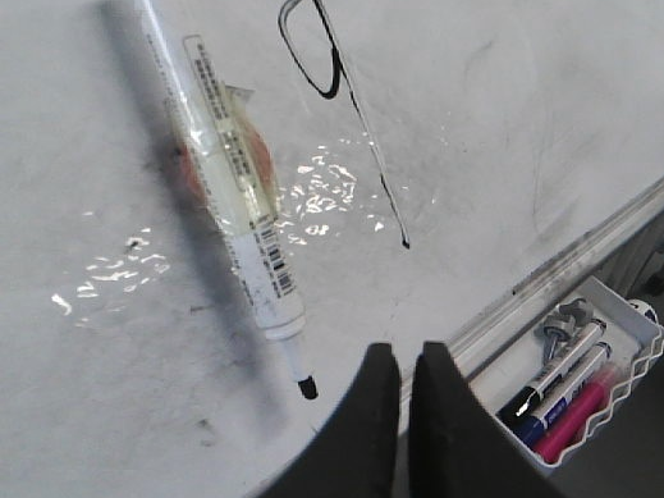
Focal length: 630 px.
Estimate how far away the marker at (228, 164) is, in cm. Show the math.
Physical size: about 1.6 cm
Edge pixels: (198, 177), (251, 155)
Size in the image = sqrt((251 - 198)^2 + (177 - 155)^2) = 57 px
Distance from the camera = focal length * physical size / size in the image = 630 * 1.6 / 57 = 17.7 cm
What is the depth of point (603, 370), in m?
0.51
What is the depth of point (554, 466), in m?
0.42
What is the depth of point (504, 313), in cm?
28.9
